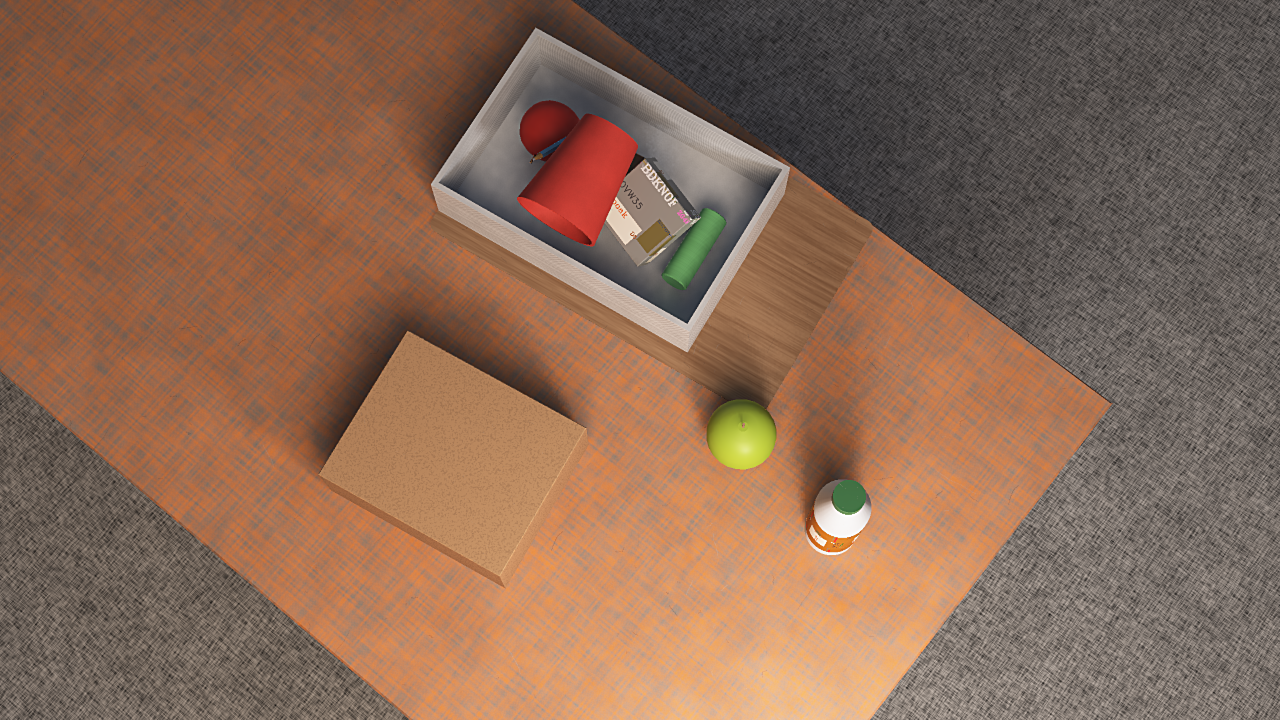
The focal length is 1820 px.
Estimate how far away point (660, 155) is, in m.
1.91
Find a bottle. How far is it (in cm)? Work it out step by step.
Position in the image: (837, 516)
Edges: (813, 504), (862, 529)
Size in pixels = sqrt((862 - 813)^2 + (529 - 504)^2) = 55 px
Physical size: about 5.0 cm
Depth = focal length * physical size / size in pixels = 1820 * 5.0 / 55 = 165.5 cm
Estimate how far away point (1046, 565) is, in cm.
240.3
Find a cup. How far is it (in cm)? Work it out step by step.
Position in the image: (581, 179)
Edges: (551, 155), (614, 197)
Size in pixels = sqrt((614 - 551)^2 + (197 - 155)^2) = 76 px
Physical size: about 7.4 cm
Depth = focal length * physical size / size in pixels = 1820 * 7.4 / 76 = 177.2 cm
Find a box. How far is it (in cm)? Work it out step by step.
Position in the image: (455, 458)
Edges: (361, 404), (550, 510)
Size in pixels = sqrt((550 - 361)^2 + (510 - 404)^2) = 217 px
Physical size: about 21.0 cm
Depth = focal length * physical size / size in pixels = 1820 * 21.0 / 217 = 176.1 cm
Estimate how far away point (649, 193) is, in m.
1.80
